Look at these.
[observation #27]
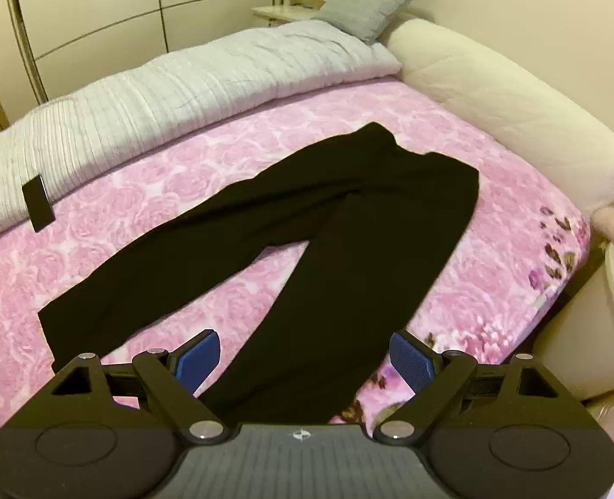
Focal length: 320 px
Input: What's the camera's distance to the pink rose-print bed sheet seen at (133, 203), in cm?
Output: 71.2
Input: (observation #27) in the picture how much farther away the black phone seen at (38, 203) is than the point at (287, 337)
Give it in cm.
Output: 15.4
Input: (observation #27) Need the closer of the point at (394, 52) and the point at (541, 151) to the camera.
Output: point at (541, 151)
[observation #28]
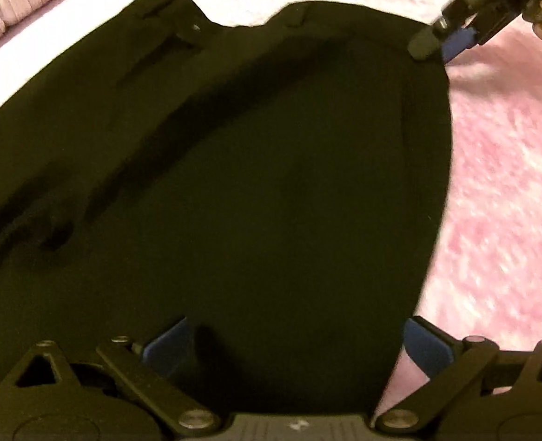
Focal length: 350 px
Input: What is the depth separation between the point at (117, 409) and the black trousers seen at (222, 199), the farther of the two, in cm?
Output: 15.0
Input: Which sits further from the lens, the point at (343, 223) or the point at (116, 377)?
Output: point at (343, 223)
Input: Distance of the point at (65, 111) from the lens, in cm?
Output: 24.9
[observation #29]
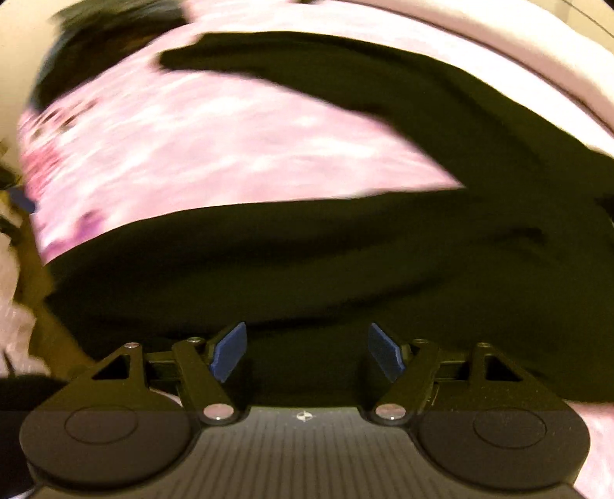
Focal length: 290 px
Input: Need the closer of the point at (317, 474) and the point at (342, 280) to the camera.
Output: point at (317, 474)
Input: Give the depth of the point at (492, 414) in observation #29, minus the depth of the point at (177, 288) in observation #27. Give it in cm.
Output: -52.1
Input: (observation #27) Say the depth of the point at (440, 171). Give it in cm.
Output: 75.3
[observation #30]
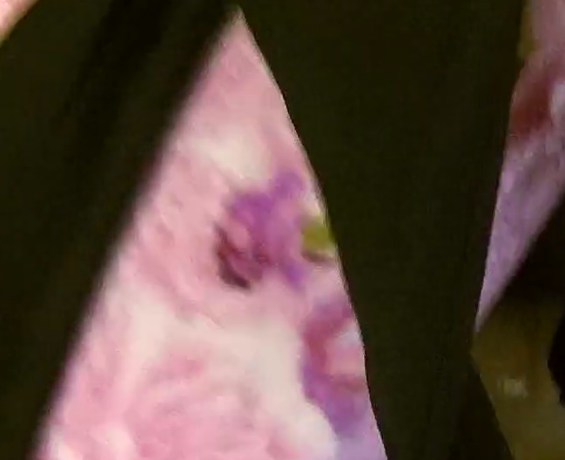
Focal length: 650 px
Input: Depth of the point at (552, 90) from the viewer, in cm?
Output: 33.5
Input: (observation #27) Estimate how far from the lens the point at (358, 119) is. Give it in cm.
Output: 92.5
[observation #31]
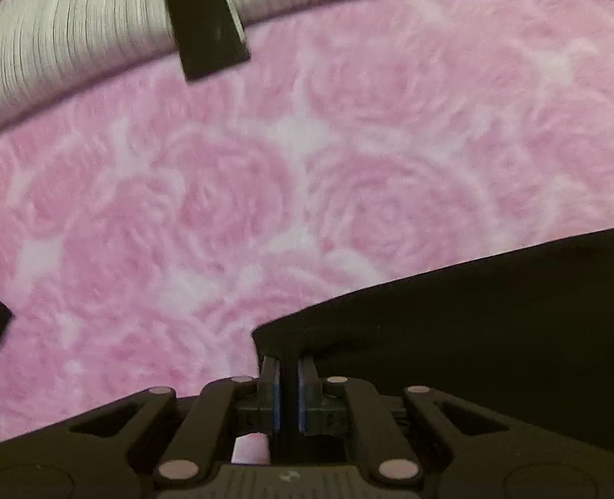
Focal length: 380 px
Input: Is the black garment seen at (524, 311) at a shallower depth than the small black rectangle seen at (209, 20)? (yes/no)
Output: yes
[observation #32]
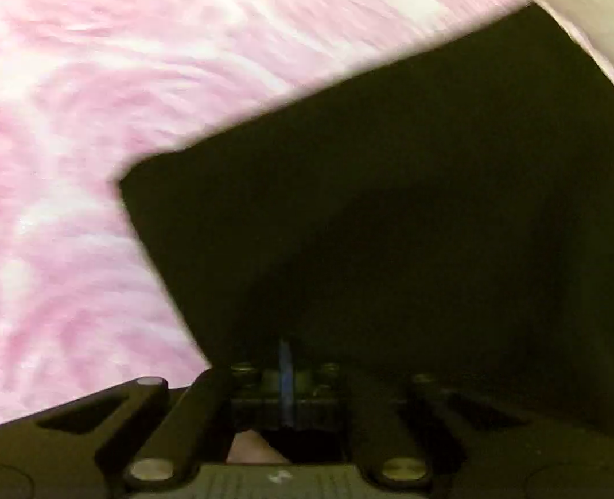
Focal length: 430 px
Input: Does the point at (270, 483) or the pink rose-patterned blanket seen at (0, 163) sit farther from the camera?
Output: pink rose-patterned blanket seen at (0, 163)
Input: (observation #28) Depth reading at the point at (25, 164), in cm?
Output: 22.9
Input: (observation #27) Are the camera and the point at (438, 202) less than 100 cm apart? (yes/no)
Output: yes
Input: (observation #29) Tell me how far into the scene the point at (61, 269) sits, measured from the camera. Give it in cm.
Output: 23.9
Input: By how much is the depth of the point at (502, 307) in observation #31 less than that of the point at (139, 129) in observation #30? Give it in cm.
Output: 16.1
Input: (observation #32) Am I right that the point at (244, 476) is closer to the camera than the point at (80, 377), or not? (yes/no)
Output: yes
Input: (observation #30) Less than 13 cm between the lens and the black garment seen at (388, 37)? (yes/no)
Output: no
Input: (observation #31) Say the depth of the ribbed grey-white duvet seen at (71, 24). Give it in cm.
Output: 34.4
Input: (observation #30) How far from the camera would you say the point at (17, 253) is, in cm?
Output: 35.4
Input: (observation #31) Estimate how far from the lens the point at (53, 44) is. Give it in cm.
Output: 34.8
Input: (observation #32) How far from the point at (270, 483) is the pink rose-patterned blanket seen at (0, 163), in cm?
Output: 21.3
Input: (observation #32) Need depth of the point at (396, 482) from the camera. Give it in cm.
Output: 5.9
